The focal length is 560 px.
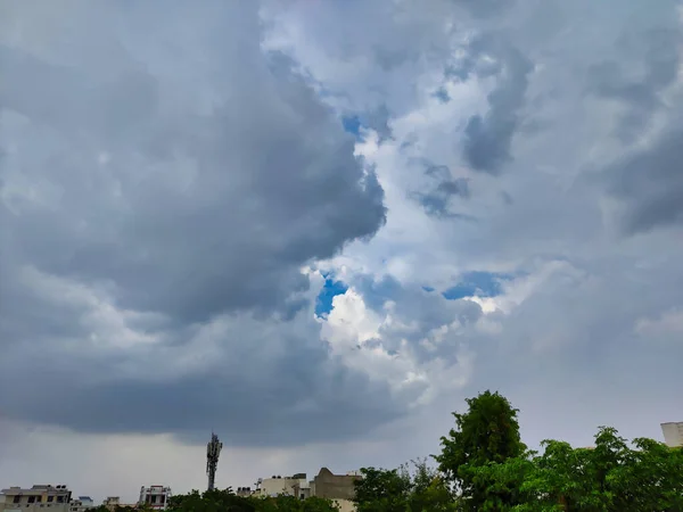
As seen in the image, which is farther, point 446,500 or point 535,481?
point 446,500

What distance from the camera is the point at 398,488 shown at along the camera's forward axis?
2596 inches

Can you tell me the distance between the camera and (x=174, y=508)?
151ft

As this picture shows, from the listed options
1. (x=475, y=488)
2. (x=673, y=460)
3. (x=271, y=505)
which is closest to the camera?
(x=673, y=460)

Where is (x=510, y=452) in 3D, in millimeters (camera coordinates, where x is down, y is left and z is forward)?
(15041, -12948, 42875)

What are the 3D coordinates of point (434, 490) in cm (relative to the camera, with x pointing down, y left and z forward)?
(1883, -743, 4484)

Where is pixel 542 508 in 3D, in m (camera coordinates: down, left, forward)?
(13.86, -11.04, 30.77)

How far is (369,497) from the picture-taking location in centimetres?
6247

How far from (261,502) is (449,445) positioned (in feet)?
64.8

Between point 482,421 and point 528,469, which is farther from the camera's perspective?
point 482,421

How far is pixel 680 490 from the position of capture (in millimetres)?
29750

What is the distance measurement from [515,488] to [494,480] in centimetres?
192

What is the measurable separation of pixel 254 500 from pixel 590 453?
35.2m

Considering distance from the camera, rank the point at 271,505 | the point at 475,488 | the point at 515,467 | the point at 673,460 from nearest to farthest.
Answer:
1. the point at 673,460
2. the point at 515,467
3. the point at 475,488
4. the point at 271,505

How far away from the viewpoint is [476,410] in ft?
148

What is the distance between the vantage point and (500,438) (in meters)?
43.1

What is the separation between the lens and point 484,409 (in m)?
44.4

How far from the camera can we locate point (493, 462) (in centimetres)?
3838

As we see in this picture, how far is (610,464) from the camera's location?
31.1 meters

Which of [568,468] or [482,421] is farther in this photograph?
[482,421]

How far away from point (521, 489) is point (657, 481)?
7036 millimetres

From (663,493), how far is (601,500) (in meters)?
3.05

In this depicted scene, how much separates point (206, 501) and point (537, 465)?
23.3 meters
